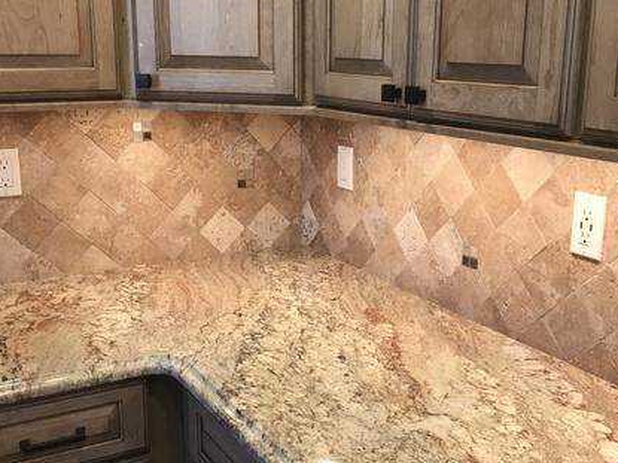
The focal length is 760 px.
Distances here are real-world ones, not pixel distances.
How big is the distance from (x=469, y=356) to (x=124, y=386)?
73cm

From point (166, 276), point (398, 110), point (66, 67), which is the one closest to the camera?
point (398, 110)

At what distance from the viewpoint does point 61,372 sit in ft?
4.97

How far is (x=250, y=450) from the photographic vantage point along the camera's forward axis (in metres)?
1.26

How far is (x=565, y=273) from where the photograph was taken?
153cm

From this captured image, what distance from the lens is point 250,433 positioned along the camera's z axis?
1.27m

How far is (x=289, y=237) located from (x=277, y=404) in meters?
1.11

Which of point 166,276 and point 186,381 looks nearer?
point 186,381

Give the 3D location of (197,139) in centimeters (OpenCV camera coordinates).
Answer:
(-33, -27, 223)

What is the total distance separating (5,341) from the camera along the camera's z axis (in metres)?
1.66

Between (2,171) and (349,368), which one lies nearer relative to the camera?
(349,368)

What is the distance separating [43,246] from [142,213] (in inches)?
11.1

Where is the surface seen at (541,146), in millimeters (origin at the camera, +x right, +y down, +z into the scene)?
(360, -131, 1167)

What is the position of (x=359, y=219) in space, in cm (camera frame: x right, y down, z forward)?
(15, -3, 217)

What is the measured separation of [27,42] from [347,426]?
1089 mm

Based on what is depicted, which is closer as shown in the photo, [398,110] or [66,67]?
[398,110]

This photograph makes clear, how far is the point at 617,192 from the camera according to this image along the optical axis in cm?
140

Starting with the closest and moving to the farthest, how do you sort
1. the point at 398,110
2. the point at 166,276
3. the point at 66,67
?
the point at 398,110, the point at 66,67, the point at 166,276

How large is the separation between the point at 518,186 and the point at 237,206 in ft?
3.22

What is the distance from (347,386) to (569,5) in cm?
77

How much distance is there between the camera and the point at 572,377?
58.0 inches

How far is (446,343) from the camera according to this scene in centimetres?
164

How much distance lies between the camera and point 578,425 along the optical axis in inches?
50.5
